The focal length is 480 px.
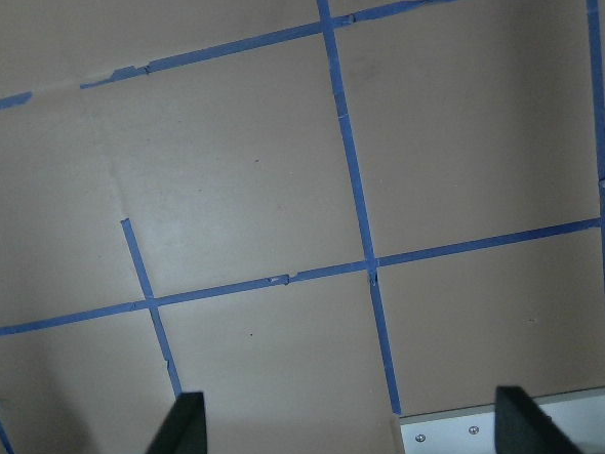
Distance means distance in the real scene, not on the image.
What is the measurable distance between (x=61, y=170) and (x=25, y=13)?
153mm

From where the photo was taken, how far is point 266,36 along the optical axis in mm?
453

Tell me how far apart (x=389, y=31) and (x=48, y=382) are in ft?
1.791

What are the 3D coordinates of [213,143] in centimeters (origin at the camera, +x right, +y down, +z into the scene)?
(-8.9, -8.4, 48.3)

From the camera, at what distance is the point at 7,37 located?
471 millimetres

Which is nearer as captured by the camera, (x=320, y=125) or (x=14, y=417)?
(x=320, y=125)

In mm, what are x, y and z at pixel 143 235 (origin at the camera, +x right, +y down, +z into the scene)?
(-170, 9, 514)

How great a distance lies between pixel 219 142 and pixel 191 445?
38.4 centimetres

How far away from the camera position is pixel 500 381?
1.730 ft

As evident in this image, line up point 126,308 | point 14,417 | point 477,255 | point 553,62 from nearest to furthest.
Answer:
1. point 553,62
2. point 477,255
3. point 126,308
4. point 14,417

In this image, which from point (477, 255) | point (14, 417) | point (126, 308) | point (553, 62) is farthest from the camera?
point (14, 417)

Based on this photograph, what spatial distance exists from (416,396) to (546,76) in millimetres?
361

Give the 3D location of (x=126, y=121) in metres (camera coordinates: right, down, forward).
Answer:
(-0.177, -0.106, 0.484)

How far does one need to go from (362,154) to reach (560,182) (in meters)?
0.198

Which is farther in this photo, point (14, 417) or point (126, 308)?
point (14, 417)

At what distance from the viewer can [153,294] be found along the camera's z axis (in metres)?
0.531

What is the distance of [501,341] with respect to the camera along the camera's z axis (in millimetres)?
515

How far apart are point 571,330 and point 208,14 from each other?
1.615ft

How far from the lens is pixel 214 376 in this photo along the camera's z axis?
1.812 ft

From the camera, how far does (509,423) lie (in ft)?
0.439

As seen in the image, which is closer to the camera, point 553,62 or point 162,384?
point 553,62

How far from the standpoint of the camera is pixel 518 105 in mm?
451

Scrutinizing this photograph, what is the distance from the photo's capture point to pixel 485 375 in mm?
527
